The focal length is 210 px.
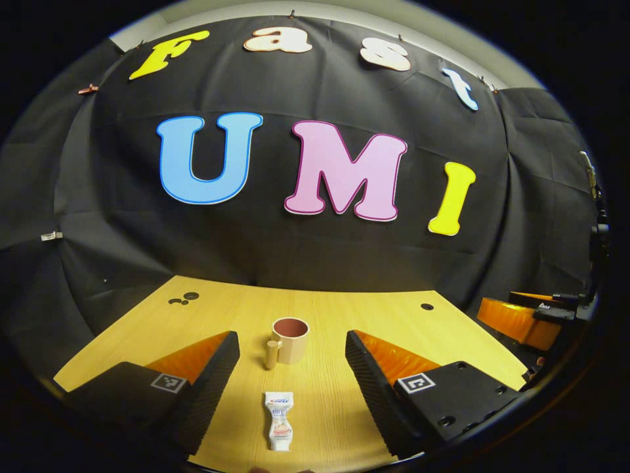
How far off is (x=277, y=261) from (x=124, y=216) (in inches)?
22.30

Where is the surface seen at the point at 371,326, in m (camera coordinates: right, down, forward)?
(0.166, 0.283, 0.529)

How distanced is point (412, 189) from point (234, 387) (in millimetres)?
761

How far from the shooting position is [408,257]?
0.711 metres

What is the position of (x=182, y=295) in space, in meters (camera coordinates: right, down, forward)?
(-0.409, 0.209, 0.537)

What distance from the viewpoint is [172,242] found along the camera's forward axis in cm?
57.0

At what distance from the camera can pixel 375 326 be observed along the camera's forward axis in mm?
526

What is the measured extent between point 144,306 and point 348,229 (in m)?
0.674

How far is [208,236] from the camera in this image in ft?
1.930

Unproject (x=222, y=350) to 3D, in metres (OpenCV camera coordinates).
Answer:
(-0.058, 0.083, 0.107)

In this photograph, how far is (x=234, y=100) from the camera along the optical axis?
45.4 cm

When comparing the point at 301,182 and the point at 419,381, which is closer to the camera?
the point at 419,381

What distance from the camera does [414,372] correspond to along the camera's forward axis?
3.23 inches

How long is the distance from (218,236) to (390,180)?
564 mm

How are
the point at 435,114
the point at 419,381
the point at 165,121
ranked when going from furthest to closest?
the point at 435,114 > the point at 165,121 > the point at 419,381

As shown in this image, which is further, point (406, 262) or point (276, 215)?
point (406, 262)

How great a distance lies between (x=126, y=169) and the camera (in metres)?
0.439

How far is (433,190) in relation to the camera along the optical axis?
63.9 cm

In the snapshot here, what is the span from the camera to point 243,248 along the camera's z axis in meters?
0.624

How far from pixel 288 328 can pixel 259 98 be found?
26.55 inches

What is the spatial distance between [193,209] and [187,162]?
16.3 centimetres

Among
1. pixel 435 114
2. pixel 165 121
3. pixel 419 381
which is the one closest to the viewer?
pixel 419 381

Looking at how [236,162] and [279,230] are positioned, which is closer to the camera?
[236,162]
